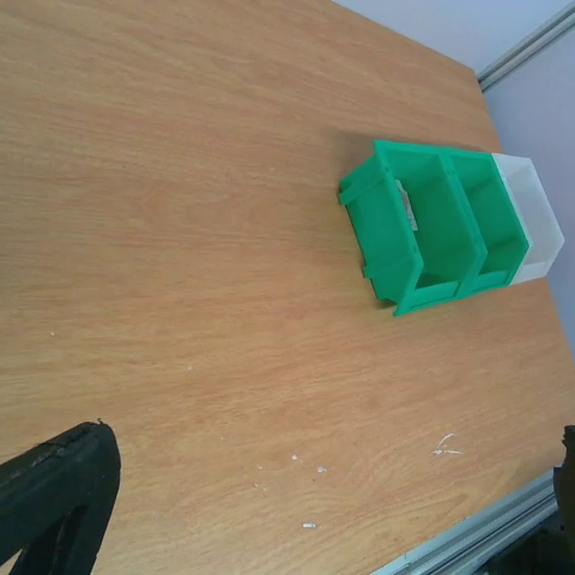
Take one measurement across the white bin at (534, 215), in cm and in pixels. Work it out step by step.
True size ≈ 18.4 cm
Edges: (522, 157), (540, 277)
Size in the image = √((540 − 522)² + (277 − 157)²) = 121 px
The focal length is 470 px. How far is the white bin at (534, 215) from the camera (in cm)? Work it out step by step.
Depth = focal length × true size / size in the image = 470 × 18.4 / 121 = 71.5 cm
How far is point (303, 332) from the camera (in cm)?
44.9
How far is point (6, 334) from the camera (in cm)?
30.1
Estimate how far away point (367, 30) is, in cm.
70.5
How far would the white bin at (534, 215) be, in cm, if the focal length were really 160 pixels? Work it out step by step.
Depth = focal length × true size / size in the image = 160 × 18.4 / 121 = 24.3 cm
